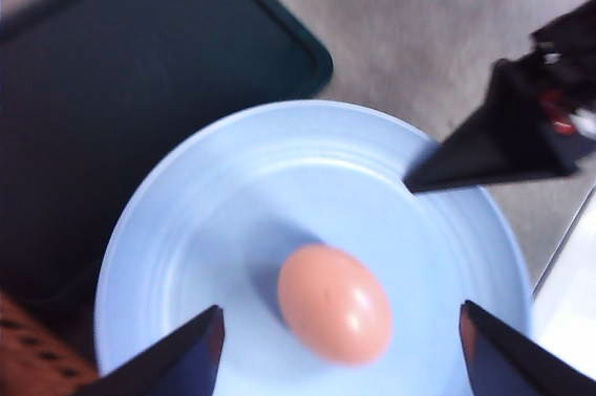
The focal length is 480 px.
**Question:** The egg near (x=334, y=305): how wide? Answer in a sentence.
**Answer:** The egg near (x=334, y=305) is roughly 0.043 meters across.

